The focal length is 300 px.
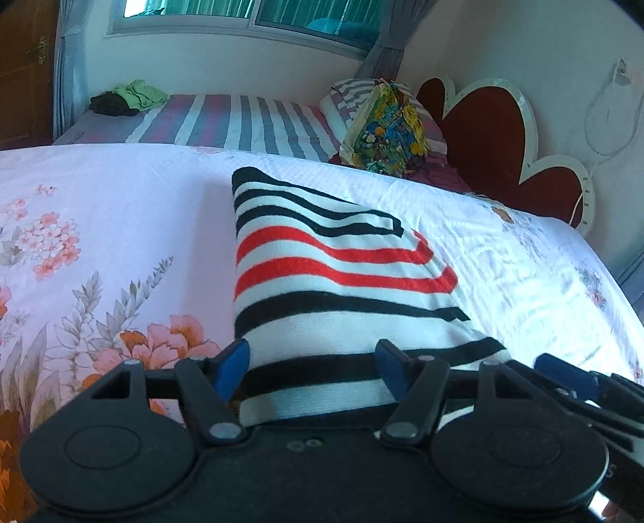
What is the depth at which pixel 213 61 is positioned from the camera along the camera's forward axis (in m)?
1.300

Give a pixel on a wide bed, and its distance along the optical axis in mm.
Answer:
[101,209], 269 mm

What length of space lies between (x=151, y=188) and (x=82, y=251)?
0.413 feet

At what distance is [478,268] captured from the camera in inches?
15.38

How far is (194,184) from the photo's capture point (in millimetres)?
343

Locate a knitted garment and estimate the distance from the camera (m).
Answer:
(322, 274), 0.220 m

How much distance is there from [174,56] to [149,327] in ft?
5.645

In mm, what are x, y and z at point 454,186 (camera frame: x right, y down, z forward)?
(642, -403, 1228)

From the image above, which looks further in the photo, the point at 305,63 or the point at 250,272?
the point at 305,63

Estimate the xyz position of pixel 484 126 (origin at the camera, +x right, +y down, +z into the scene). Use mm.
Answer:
(846, -736, 1190)

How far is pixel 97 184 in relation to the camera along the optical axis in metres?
0.296

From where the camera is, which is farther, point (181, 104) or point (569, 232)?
point (181, 104)

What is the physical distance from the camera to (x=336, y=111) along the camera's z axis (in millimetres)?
1374

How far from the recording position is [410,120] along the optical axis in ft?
3.765

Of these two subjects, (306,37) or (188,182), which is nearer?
(188,182)

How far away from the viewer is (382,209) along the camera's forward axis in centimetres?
42.3

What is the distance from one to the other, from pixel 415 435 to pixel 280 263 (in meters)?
0.170

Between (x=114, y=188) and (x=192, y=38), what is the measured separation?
1.525 meters

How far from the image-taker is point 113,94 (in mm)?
978
